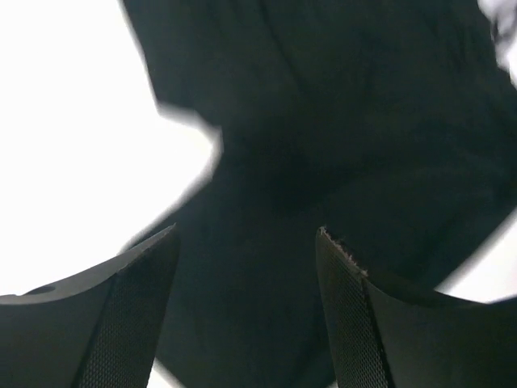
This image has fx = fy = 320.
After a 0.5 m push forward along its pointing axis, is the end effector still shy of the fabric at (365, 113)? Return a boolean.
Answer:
false
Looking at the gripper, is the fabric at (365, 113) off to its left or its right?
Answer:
right
